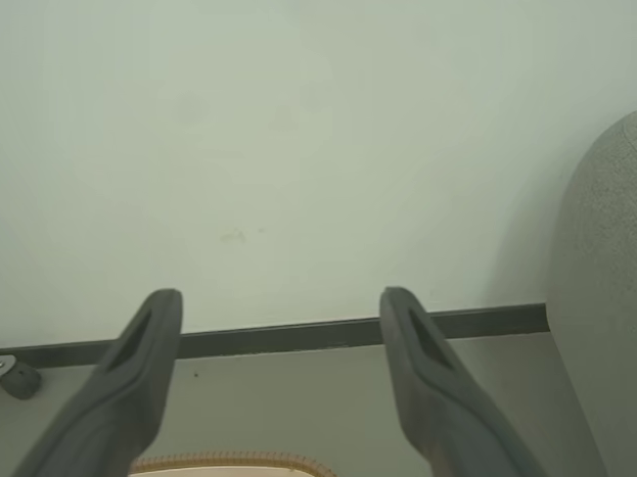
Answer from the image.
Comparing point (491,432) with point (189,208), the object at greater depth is point (189,208).
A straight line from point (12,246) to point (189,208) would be 279 mm long.
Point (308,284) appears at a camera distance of 646 mm.
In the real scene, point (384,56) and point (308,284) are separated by 290 mm, point to point.
